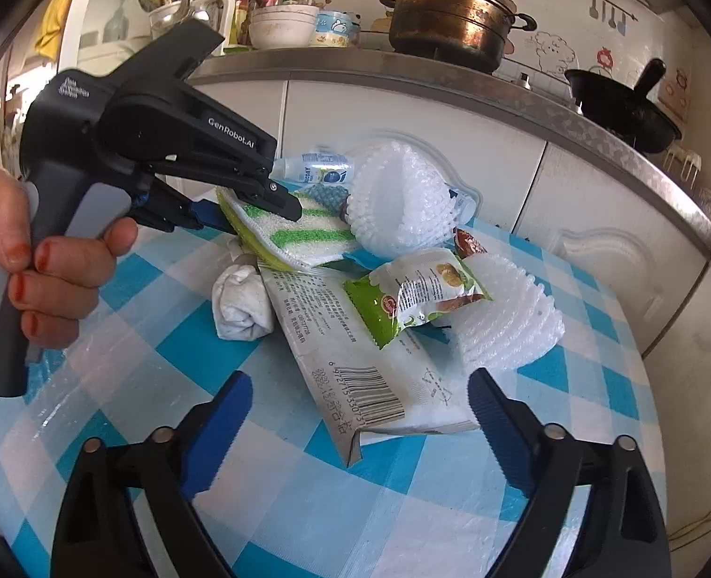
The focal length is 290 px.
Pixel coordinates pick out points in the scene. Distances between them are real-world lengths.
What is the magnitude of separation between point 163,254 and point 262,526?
0.229m

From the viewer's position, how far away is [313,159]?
0.355 m

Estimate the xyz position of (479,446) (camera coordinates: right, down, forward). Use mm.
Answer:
(72, 92, 139)

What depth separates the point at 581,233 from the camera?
1.106ft

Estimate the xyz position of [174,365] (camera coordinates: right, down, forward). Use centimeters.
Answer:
(-11.0, 4.6, 14.6)

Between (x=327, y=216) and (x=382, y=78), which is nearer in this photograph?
(x=327, y=216)

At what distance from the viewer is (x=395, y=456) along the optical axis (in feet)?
0.432

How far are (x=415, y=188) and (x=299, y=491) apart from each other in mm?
194

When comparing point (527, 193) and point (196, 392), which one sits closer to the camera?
point (196, 392)

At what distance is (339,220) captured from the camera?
0.248m

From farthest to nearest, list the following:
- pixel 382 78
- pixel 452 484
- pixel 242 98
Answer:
pixel 242 98, pixel 382 78, pixel 452 484

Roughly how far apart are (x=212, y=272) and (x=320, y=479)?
172 mm

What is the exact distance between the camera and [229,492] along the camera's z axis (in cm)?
10.1

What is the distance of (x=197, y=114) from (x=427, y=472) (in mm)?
203

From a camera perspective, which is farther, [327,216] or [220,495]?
[327,216]

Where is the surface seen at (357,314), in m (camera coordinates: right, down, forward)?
(0.001, 0.015, 0.171)

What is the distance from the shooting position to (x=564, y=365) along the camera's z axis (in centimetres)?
19.8

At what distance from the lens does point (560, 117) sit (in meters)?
0.248

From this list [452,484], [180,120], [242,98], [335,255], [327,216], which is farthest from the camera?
[242,98]

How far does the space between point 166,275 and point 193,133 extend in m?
0.144

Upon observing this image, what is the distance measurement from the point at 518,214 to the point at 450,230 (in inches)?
9.32

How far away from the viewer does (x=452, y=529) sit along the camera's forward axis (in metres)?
0.101

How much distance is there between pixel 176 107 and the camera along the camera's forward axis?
0.278ft
